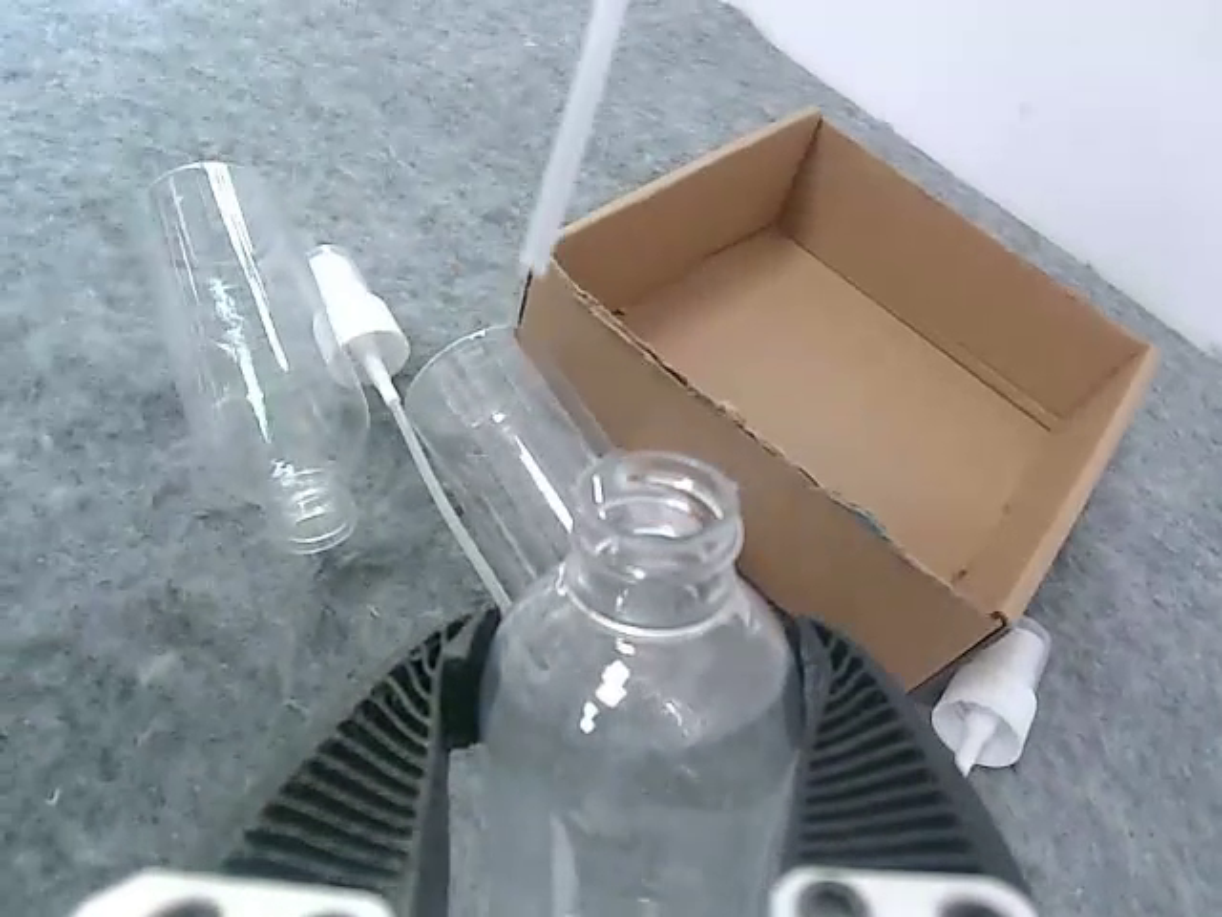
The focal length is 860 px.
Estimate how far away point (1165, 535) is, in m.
0.322
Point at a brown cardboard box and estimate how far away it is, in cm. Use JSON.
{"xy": [860, 363], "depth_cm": 33.5}
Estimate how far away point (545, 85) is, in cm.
38.4
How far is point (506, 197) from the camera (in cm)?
33.0
